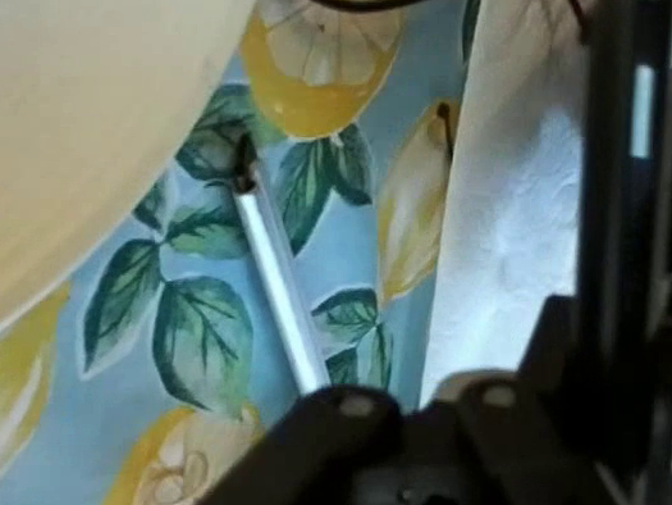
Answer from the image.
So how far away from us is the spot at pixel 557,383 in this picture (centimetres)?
about 12.8 cm
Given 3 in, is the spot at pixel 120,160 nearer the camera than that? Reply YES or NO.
NO
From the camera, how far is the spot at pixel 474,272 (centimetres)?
about 38.6 cm
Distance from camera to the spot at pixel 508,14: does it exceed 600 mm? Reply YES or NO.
NO
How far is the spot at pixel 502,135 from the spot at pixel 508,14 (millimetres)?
about 50 mm
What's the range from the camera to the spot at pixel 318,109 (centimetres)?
about 27.3 cm
